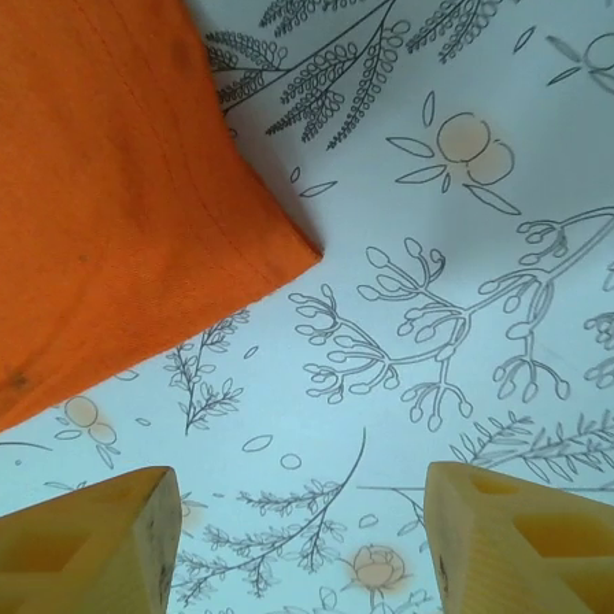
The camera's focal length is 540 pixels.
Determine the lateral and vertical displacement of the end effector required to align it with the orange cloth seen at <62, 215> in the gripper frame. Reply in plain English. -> To face the orange cloth seen at <62, 215> head-on, the hand should translate 0.062 m to the left and 0.029 m up.
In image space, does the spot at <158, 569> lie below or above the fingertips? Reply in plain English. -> The spot at <158, 569> appears below the fingertips in the image.
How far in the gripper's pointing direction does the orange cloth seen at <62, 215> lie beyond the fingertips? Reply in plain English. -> The along-axis distance from the fingertips to the orange cloth seen at <62, 215> works out to 0.066 m.
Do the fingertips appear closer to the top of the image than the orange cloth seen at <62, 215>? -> No.
